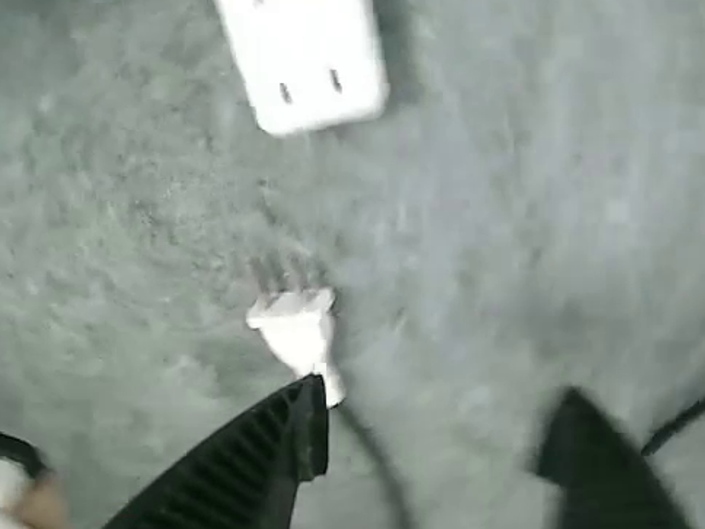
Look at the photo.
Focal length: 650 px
| distance camera to the white two-prong plug at pixel x=293, y=325 | 0.195 m. |
| Distance (the socket ahead at pixel x=293, y=31, the white two-prong plug at pixel x=293, y=325) | 0.085 m. |
| Euclidean the point at x=495, y=299–the point at x=35, y=369 | 0.153 m. |
| the point at x=35, y=369 range from camera | 0.223 m. |
| the point at x=535, y=147 distance from the point at x=341, y=51 | 0.057 m. |
| range the point at x=611, y=127 to the point at x=456, y=354 | 0.079 m. |
